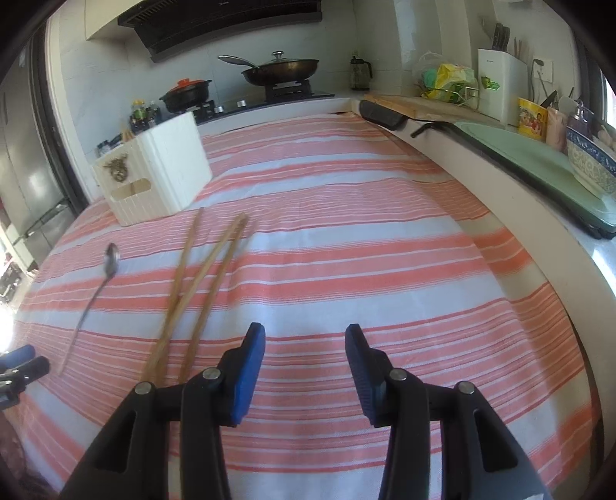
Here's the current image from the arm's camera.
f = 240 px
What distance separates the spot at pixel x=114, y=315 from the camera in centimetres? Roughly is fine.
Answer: 17
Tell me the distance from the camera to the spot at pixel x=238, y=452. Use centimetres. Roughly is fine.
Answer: 9
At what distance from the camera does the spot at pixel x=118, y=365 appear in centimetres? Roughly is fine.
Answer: 13
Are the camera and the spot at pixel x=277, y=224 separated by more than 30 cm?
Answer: no
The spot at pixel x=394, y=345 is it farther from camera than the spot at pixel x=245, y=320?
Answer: no
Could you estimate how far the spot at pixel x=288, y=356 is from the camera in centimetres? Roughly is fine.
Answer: 13
